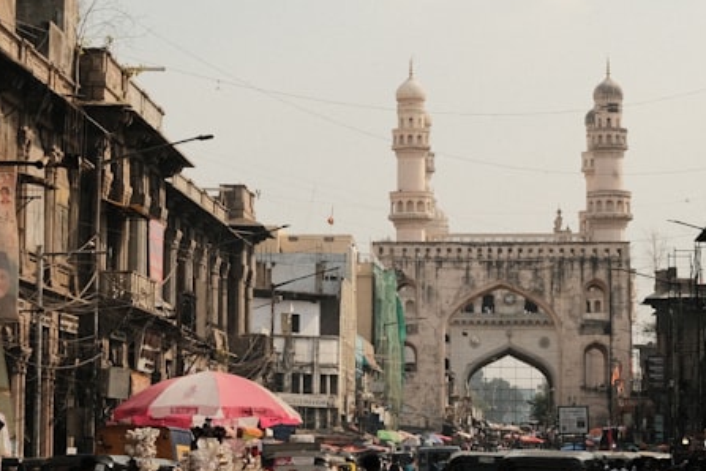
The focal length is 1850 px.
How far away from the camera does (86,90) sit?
3832 centimetres

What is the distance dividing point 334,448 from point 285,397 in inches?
917

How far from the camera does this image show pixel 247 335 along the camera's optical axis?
196 feet

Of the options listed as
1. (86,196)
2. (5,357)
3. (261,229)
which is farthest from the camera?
(261,229)

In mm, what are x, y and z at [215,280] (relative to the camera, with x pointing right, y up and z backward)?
(-4189, -1370, -56459)

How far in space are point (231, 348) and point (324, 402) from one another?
20.6m

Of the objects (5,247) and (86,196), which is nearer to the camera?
(5,247)

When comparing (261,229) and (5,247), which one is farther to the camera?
(261,229)

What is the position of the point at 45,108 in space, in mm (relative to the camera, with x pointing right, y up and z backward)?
(-5869, 2419, -35091)

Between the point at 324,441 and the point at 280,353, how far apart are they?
1984 centimetres

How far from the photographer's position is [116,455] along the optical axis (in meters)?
25.1

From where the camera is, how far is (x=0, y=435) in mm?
23041

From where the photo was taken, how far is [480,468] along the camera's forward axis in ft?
70.3

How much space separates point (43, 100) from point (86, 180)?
13.8 ft

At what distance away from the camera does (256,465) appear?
22.8 metres

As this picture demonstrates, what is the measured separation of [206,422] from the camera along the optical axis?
26.8 metres

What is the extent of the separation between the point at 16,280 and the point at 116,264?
21662 mm

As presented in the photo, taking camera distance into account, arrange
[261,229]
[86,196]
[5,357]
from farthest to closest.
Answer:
[261,229]
[86,196]
[5,357]

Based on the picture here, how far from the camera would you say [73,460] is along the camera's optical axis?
2174 cm

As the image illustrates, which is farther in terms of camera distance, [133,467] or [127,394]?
[127,394]

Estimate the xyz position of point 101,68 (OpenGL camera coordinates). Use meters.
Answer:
(-5.24, 3.47, -38.43)

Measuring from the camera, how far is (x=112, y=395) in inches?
1505

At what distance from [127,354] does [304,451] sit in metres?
5.02
